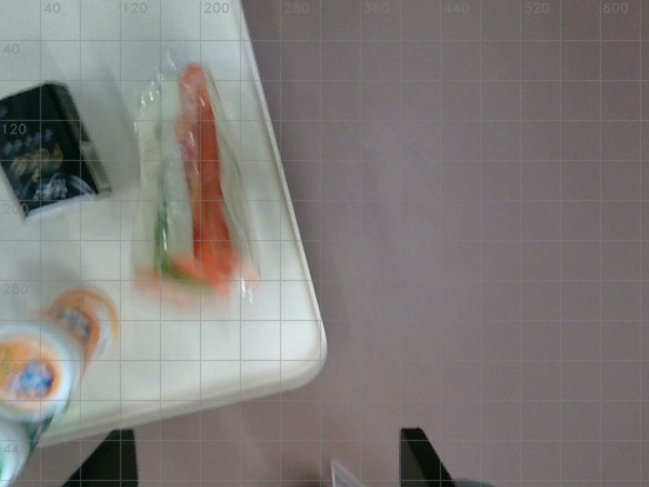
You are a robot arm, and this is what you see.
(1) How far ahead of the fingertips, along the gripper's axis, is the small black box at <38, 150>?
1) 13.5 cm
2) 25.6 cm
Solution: 1
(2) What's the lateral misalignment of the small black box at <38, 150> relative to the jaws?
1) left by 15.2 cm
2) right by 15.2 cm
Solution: 1
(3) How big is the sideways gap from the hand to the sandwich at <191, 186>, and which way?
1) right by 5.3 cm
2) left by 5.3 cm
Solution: 2
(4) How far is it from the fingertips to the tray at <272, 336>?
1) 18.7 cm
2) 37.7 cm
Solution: 1
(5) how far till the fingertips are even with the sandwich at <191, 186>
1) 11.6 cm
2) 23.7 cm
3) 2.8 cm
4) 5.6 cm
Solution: 1
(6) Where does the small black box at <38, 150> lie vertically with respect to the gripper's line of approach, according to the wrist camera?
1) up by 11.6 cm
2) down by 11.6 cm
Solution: 1
